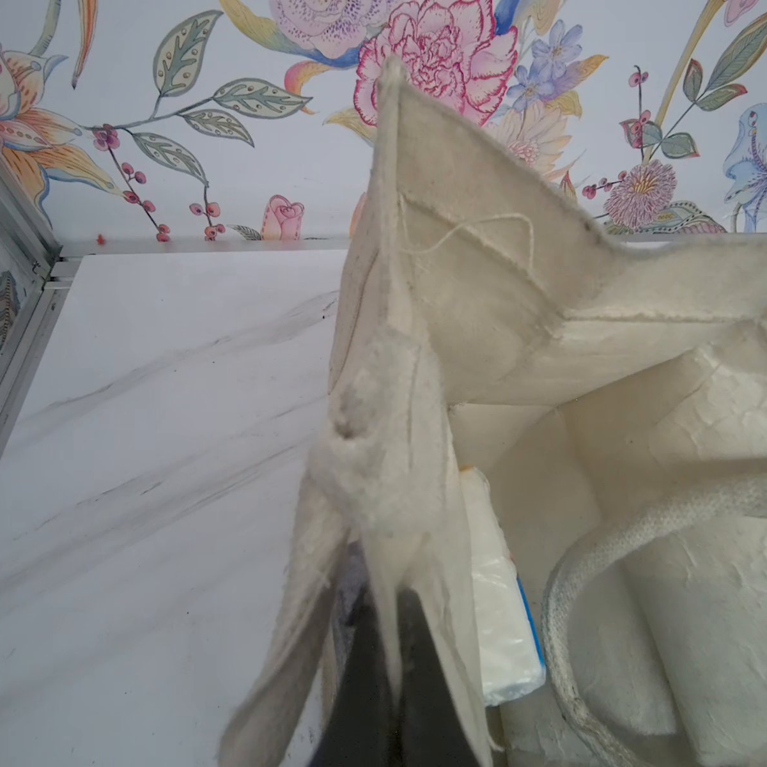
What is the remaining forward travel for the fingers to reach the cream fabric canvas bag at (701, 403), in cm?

about 9.1 cm

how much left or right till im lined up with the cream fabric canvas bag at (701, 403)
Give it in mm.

127 mm to the right

